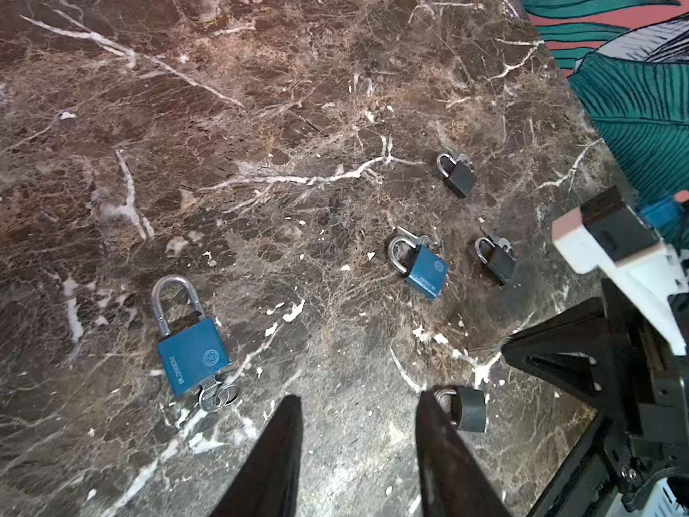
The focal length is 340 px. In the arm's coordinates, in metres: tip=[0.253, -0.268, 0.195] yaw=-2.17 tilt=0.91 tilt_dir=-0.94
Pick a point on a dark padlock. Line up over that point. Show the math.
Dark padlock: at (459, 178)
Going straight down, the gripper lands at: (253, 382)
Error right in the image ≈ 0.202 m
Error up in the image ≈ 0.188 m
Image right, in the arm's axes = (cos(yaw), sin(yaw)) = (cos(-2.17), sin(-2.17)) = (-0.564, -0.826)
Image up, in the arm's axes = (-sin(yaw), cos(yaw)) = (0.826, -0.564)
Move = error right * image right + error up * image up = 0.202 * (-0.564, -0.826) + 0.188 * (0.826, -0.564) = (0.041, -0.273) m
New position = tip + move = (0.253, -0.268) + (0.041, -0.273) = (0.294, -0.541) m
Distance to move = sqrt(0.041^2 + (-0.273)^2) = 0.276 m
Lined up to begin with (within 0.02 m)? 0.276 >= 0.02, so no
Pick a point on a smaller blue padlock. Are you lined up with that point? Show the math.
Smaller blue padlock: at (426, 274)
Going straight down, the gripper lands at: (253, 382)
Error right in the image ≈ 0.147 m
Error up in the image ≈ 0.082 m
Image right, in the arm's axes = (cos(yaw), sin(yaw)) = (cos(-2.17), sin(-2.17)) = (-0.564, -0.826)
Image up, in the arm's axes = (-sin(yaw), cos(yaw)) = (0.826, -0.564)
Move = error right * image right + error up * image up = 0.147 * (-0.564, -0.826) + 0.082 * (0.826, -0.564) = (-0.015, -0.168) m
New position = tip + move = (0.253, -0.268) + (-0.015, -0.168) = (0.238, -0.436) m
Distance to move = sqrt((-0.015)^2 + (-0.168)^2) = 0.169 m
Lined up (within 0.02 m)? 0.169 >= 0.02, so no
